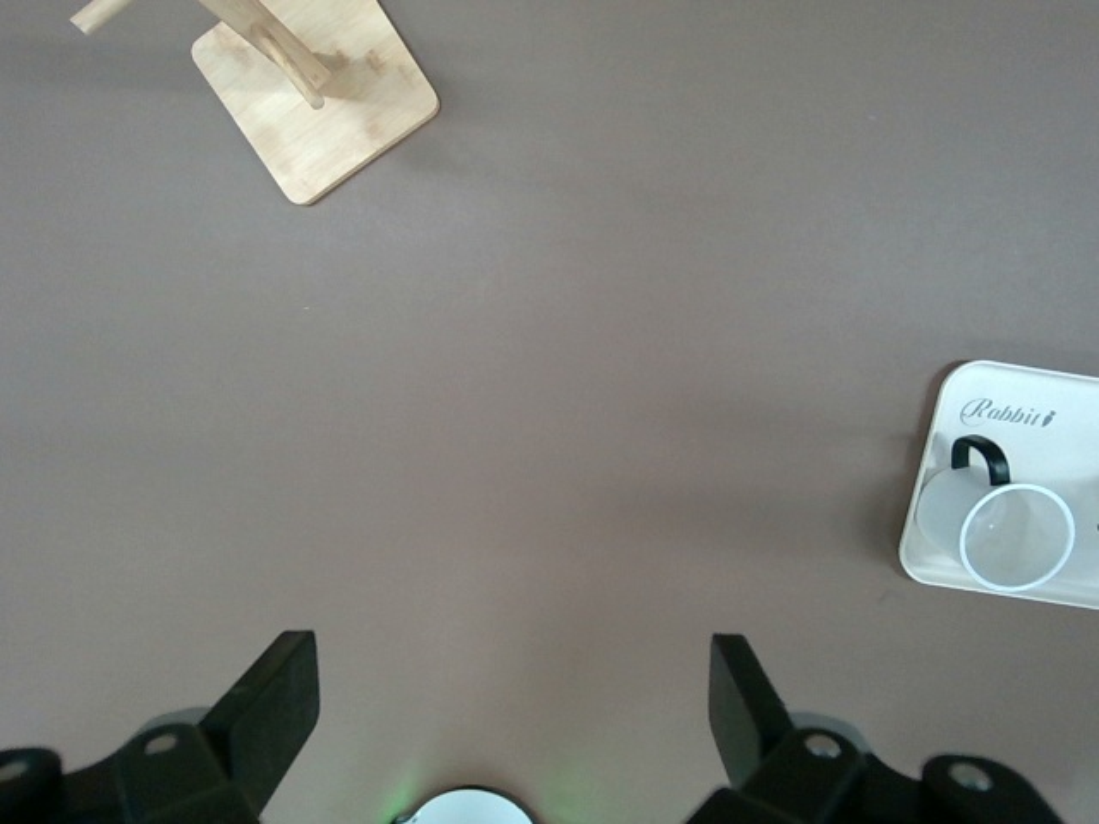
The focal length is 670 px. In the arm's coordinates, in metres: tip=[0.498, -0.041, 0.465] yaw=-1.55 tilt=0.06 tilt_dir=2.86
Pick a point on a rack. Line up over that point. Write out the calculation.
Rack: at (318, 103)
Where the gripper would land: (553, 412)
Offset right in the picture ~ -0.150 m
Offset up in the picture ~ 0.233 m
Picture right, in the arm's axes = (cos(yaw), sin(yaw)) = (cos(-1.55), sin(-1.55)) = (0.021, -1.000)
Picture up, in the arm's axes = (-sin(yaw), cos(yaw)) = (1.000, 0.021)
Move = offset right * picture right + offset up * picture up = -0.150 * (0.021, -1.000) + 0.233 * (1.000, 0.021) = (0.230, 0.155) m
New position = tip + move = (0.498, -0.041) + (0.230, 0.155) = (0.728, 0.114) m
Distance to move = sqrt(0.230**2 + 0.155**2) = 0.277 m
Already lined up (within 0.02 m)? 0.277 >= 0.02, so no
